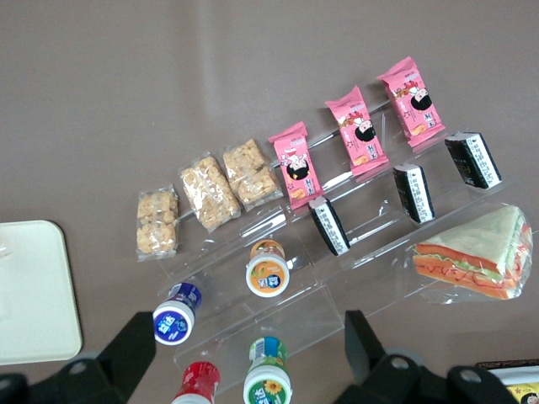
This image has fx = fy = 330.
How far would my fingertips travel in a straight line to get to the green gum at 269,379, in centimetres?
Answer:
25.5 cm
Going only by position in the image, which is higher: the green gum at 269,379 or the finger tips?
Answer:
the finger tips
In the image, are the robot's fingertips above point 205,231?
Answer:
no
